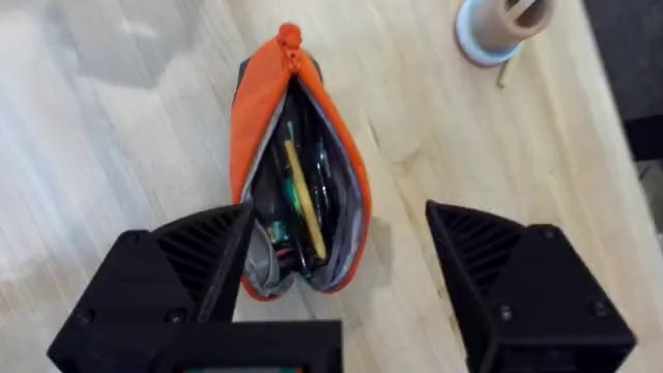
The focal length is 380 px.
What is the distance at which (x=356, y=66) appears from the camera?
1.295 ft

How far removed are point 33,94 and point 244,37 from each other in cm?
18.7

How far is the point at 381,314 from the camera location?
40.1cm

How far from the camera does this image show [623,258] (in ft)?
1.58

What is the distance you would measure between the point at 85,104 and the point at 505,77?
42.7 centimetres

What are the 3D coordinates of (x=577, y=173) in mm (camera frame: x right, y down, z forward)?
(297, -9, 466)

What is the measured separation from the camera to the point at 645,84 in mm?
1575

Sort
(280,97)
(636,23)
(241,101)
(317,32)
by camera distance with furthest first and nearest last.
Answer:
(636,23) > (317,32) > (241,101) > (280,97)

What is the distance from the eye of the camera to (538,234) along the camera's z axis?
139 mm

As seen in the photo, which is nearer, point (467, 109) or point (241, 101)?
point (241, 101)

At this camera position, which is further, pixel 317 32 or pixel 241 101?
pixel 317 32

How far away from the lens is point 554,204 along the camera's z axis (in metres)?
0.46

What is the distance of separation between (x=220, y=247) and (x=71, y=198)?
0.26 m

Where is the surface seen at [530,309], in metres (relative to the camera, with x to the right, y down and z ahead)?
(0.057, 0.038, 0.111)

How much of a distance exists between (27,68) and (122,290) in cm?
31.4

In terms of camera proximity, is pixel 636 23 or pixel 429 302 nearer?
pixel 429 302

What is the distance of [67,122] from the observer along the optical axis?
0.33 m

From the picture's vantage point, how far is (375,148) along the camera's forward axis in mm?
401

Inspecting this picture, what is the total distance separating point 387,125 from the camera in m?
0.40

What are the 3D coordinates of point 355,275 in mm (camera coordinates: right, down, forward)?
(20, 98, 394)

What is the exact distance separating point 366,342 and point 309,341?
1.089 feet

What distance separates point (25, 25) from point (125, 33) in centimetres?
7.7

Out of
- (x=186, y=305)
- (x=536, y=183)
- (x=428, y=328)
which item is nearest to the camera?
(x=186, y=305)
